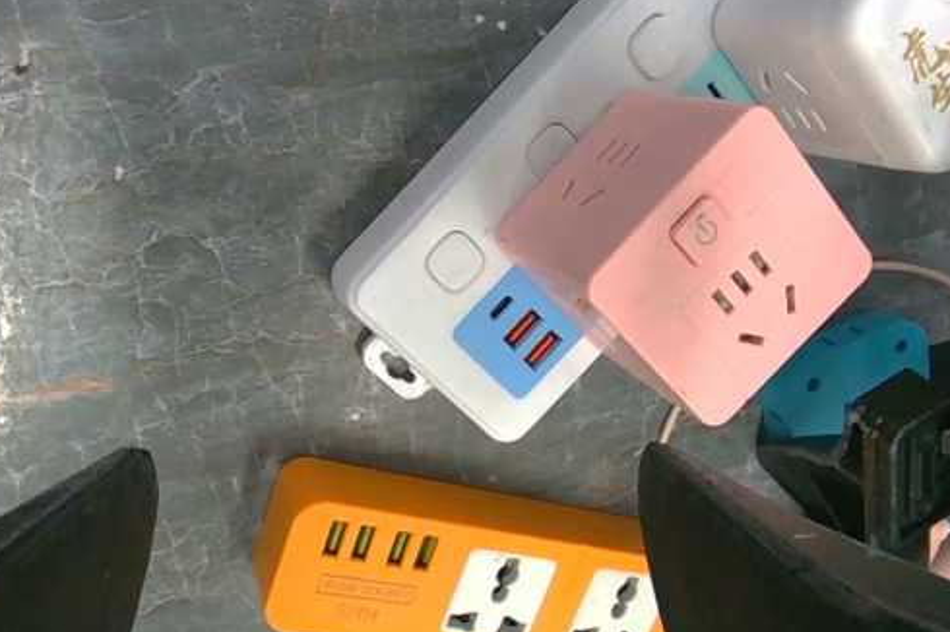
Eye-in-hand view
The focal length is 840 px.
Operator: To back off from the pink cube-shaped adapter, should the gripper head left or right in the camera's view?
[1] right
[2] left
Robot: [2]
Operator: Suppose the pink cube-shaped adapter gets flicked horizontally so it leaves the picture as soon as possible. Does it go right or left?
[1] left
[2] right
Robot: [2]
